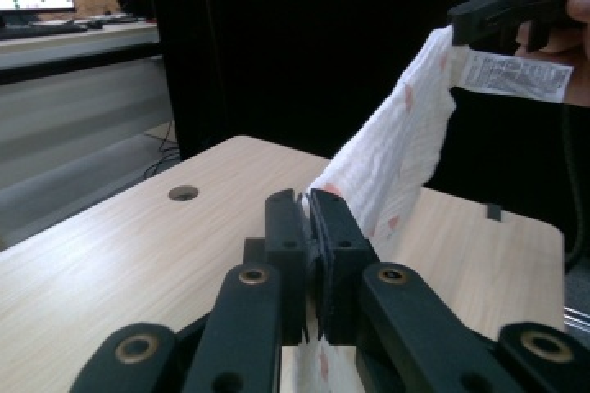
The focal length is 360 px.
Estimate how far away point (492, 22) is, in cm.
25.8
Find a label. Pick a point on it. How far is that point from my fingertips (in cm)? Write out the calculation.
Where the fingertips would meet: pixel (299, 220), depth ≈ 11.4 cm
Label: pixel (497, 74), depth ≈ 27.0 cm
Forward = object depth − fingertip depth = 27.0 − 11.4 = 15.6 cm
Right of the fingertips ≈ 16.5 cm
Down from the fingertips ≈ -10.1 cm
Total distance = √(forward² + right² + down²) = √(15.6² + 16.5² + (-10.1)²) = 24.9 cm
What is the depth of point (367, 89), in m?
1.170
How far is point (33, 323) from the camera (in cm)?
36.5
